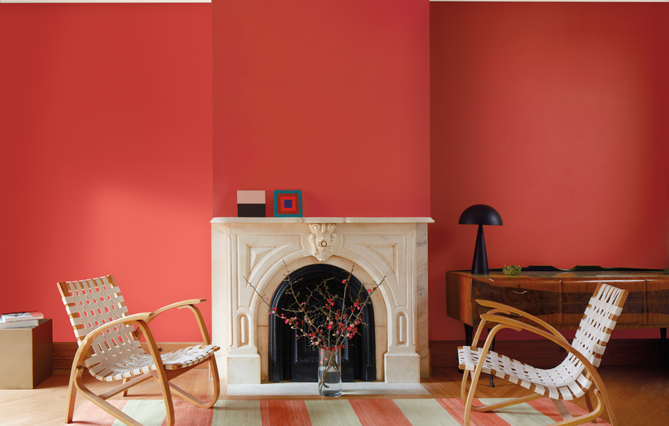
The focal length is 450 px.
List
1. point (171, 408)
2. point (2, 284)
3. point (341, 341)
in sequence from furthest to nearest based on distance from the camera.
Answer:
point (2, 284) → point (341, 341) → point (171, 408)

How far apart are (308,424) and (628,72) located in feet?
13.4

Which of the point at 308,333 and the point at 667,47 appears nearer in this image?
the point at 308,333

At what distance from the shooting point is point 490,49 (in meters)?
4.14

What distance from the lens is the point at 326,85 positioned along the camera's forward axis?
362 centimetres

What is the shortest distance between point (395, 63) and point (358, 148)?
2.47ft

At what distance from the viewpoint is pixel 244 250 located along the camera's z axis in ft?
11.6

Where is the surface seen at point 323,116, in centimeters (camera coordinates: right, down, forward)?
(-9, -76, 361)

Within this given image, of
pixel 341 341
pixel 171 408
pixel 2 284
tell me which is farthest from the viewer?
pixel 2 284

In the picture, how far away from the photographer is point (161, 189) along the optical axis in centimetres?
408

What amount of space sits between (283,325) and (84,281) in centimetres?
144

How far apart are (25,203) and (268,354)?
8.38 feet

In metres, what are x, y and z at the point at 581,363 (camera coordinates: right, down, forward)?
(1.40, 0.86, 2.58)

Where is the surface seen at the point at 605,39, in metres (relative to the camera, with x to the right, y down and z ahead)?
(2.49, -1.59, 4.17)

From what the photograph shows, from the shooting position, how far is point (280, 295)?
355 centimetres

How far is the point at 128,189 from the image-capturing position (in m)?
4.07

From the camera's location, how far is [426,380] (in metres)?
3.63

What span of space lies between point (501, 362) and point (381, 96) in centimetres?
213

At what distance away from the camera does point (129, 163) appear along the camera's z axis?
406 centimetres

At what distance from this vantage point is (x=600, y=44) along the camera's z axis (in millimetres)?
4168

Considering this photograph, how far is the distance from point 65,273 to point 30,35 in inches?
83.9

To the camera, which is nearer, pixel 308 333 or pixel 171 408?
pixel 171 408

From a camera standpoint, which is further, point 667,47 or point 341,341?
point 667,47
